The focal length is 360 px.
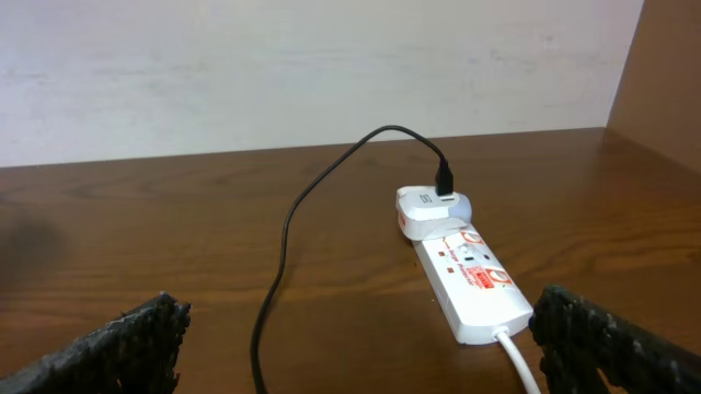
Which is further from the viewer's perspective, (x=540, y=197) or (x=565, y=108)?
(x=565, y=108)

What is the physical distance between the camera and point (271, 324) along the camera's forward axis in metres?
0.299

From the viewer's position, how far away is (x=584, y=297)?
0.313 m

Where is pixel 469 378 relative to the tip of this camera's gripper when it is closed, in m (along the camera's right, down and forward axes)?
(0.088, 0.096, 0.158)

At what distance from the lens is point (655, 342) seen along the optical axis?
0.064 meters

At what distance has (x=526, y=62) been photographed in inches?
23.18

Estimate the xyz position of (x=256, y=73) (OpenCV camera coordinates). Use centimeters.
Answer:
(-14.0, -18.8, 54.9)

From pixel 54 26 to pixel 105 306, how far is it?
0.419m

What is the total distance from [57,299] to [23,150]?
38.4 cm

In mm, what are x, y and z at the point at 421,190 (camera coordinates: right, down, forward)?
(75, -4, 359)

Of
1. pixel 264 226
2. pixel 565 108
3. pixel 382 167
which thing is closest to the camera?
pixel 264 226

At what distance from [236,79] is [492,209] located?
41.8 cm

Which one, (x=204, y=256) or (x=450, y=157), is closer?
(x=204, y=256)

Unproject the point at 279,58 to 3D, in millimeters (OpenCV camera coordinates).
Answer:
(-103, -209, 542)

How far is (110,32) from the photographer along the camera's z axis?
0.498 meters

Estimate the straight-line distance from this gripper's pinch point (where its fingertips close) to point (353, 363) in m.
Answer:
0.193

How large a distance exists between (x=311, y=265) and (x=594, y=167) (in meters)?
0.448

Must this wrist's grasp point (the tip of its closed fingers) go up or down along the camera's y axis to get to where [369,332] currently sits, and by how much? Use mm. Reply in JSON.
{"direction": "down", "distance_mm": 77}

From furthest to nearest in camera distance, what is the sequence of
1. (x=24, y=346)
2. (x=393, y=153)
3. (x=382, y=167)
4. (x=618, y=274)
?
(x=393, y=153) > (x=382, y=167) > (x=618, y=274) > (x=24, y=346)

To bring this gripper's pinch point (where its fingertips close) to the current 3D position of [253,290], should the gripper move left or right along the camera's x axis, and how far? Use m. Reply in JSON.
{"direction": "left", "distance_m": 0.087}

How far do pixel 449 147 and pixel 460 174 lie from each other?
0.321ft

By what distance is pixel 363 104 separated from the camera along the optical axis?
1.946 ft

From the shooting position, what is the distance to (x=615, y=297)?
311 mm

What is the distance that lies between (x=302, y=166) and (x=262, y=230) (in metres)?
0.167

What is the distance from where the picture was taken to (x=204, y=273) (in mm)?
355

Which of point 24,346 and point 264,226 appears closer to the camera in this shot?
point 24,346

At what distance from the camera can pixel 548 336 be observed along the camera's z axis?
0.089m
